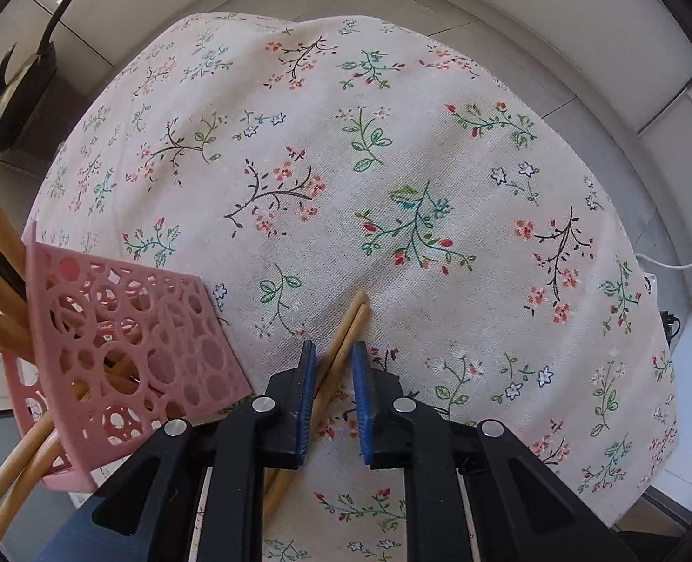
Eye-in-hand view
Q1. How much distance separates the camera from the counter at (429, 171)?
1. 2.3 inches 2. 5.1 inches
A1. 2.

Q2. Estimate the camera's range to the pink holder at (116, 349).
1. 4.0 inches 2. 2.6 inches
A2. 2.

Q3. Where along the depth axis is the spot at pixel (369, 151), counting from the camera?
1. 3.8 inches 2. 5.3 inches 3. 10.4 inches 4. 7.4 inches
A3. 2.

